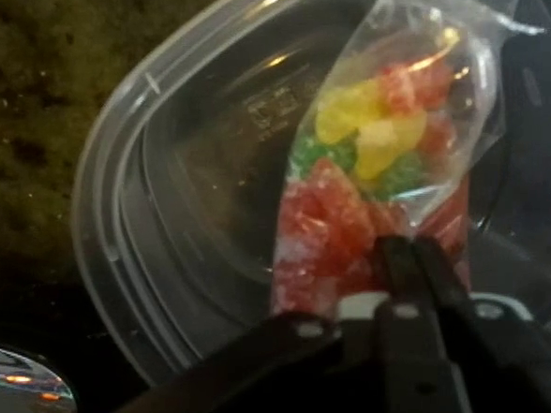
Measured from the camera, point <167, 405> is 100 mm away.
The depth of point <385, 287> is 147 mm.
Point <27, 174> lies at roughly 255 mm from the camera.
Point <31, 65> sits 242 mm from the camera.
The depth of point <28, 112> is 247 mm.
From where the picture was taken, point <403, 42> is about 169 mm away.
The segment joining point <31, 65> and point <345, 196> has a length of 136 mm.
